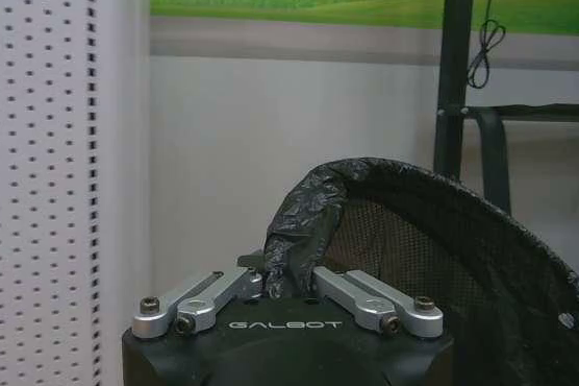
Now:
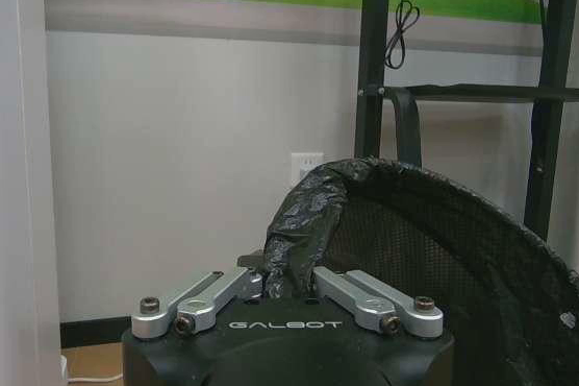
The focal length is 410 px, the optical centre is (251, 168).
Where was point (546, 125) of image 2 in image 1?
out of view
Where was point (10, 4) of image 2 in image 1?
[135, 36]
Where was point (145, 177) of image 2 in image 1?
[224, 193]
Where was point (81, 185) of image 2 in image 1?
[165, 198]
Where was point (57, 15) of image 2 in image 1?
[150, 41]
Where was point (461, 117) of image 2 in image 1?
[547, 137]
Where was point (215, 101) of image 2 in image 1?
[292, 120]
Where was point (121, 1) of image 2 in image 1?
[207, 27]
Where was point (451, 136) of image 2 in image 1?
[535, 156]
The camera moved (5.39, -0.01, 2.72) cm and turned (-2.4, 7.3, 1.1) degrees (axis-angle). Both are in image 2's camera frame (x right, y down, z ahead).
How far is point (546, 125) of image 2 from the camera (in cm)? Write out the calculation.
Match in image 1: out of view, so can't triangulate
Depth by eye ≈ 102.1 cm
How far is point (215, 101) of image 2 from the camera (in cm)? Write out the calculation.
Match in image 1: (292, 120)
Lens distortion: small
Without the rotation = (292, 120) rotated by (2.4, -7.3, -1.1) degrees = (239, 102)
Parallax in x = 239 - 215 = 24 px
Pixels from centre = 239 - 251 = -12 px
Depth = (focal length × move right - pixels from centre × move ahead) / parallax = (410 × 5.39 - (-12) × 2.72) / 24 = (2209.9 - (-32.64)) / 24 = 2242.54 / 24 = 93.4 cm
